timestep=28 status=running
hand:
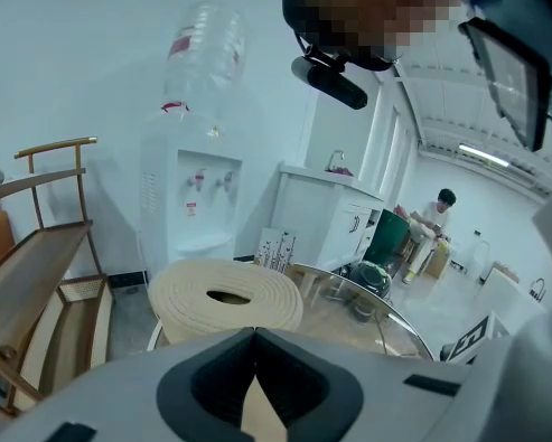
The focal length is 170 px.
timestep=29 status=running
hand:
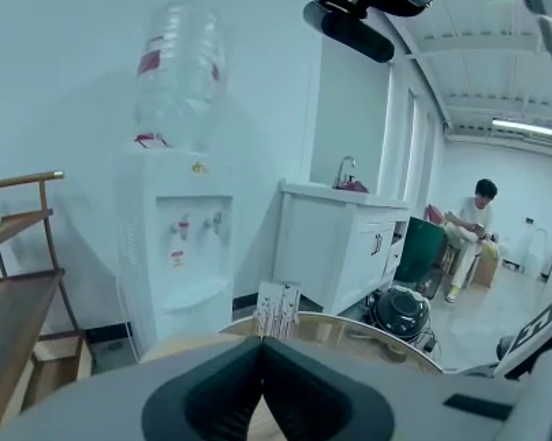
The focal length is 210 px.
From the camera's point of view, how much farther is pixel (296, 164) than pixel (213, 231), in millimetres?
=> about 657 mm
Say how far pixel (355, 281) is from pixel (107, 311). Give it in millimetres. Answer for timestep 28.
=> about 1452 mm
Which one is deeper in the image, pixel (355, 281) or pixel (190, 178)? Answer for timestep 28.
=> pixel (355, 281)
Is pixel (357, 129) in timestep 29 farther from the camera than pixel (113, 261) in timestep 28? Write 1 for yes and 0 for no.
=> 1
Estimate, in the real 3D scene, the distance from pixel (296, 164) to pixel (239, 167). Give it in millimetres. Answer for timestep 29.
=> about 390 mm
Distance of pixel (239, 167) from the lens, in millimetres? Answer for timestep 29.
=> about 1009 mm
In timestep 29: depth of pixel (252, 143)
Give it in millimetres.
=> about 1027 mm
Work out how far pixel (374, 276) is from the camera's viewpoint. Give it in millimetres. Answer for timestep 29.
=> about 1250 mm
